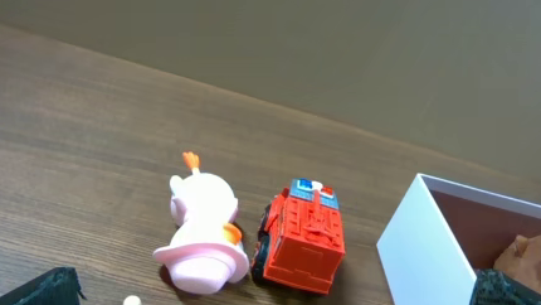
Relative to the camera, the spot at pixel (120,82) sits at a depth of 53.8 centimetres.
The camera is separated from the spot at pixel (1,69) by 47.7 centimetres.
The spot at pixel (399,139) has a depth from the camera of 65.0 centimetres.
The range from the camera to the spot at pixel (110,11) is 56.6 centimetres.
The distance from the camera to the spot at pixel (352,144) comes out to 59.0 centimetres.
Along the optical axis, the spot at pixel (346,61) lies beyond the spot at pixel (225,184) by 23.8 centimetres.
